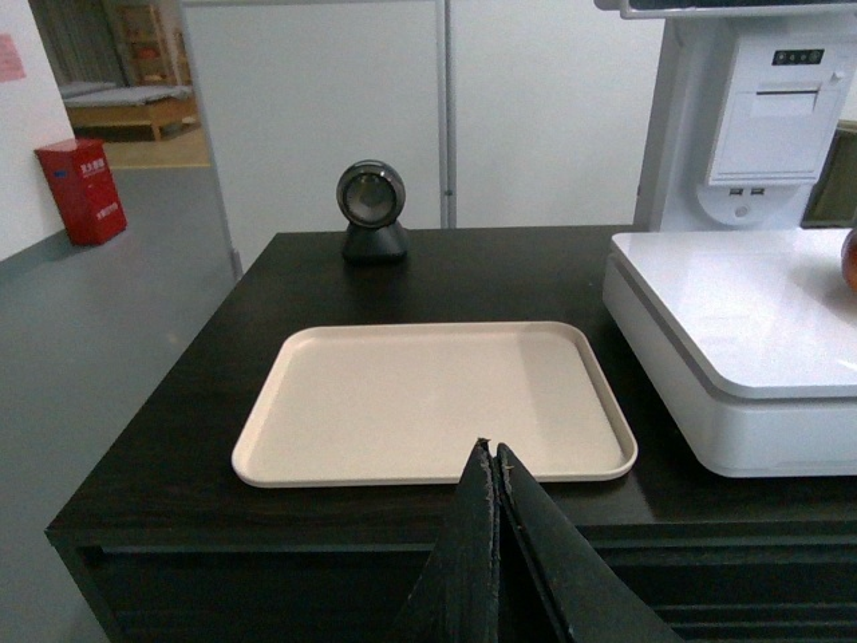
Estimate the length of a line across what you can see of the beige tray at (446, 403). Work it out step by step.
Actual size: about 30.5 cm
Edge pixels: (253, 408), (614, 400)
Size in pixels = sqrt((614 - 253)^2 + (408 - 400)^2) = 361 px
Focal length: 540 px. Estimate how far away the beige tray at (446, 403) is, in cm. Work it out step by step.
Distance from the camera = focal length * actual size / size in pixels = 540 * 30.5 / 361 = 45.6 cm
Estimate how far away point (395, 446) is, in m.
0.429
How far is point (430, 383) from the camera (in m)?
0.501
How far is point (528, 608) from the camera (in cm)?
7.5
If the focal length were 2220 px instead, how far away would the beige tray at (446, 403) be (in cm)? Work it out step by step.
Distance from the camera = focal length * actual size / size in pixels = 2220 * 30.5 / 361 = 187.6 cm
